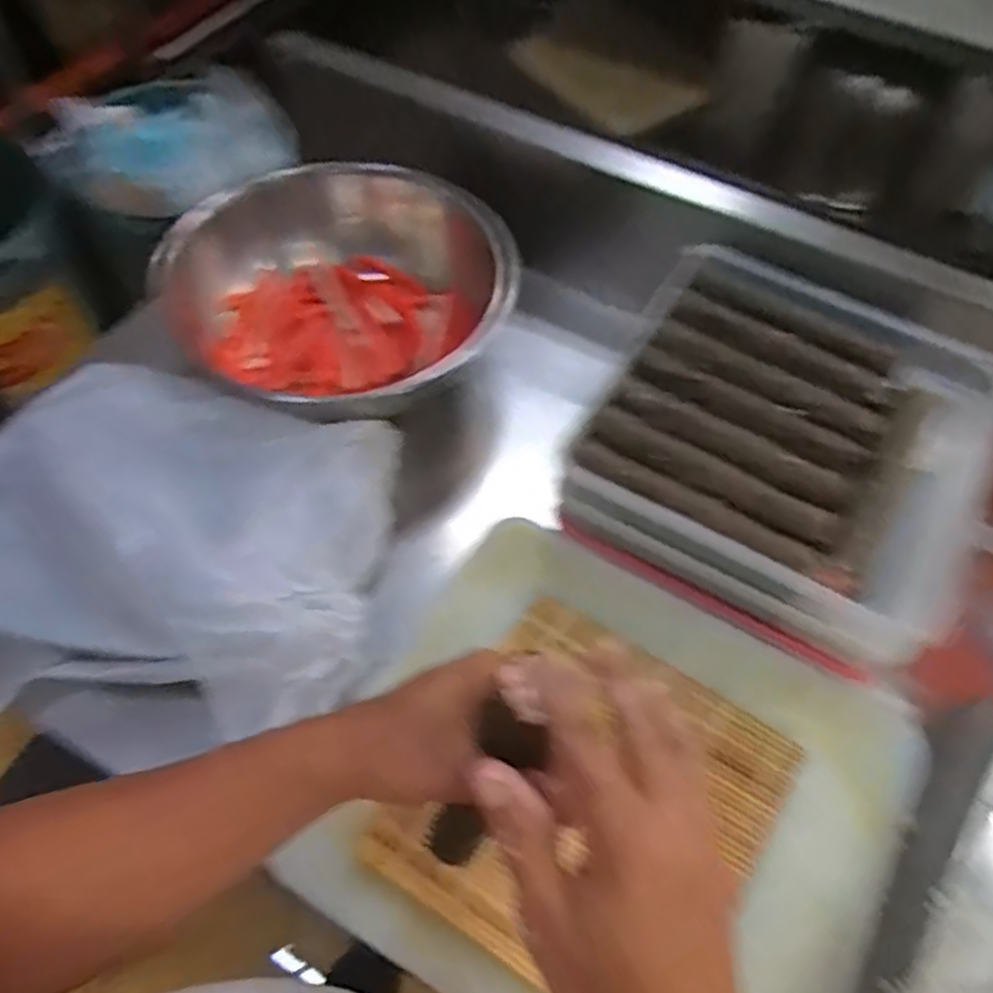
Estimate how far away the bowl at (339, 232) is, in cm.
70.8
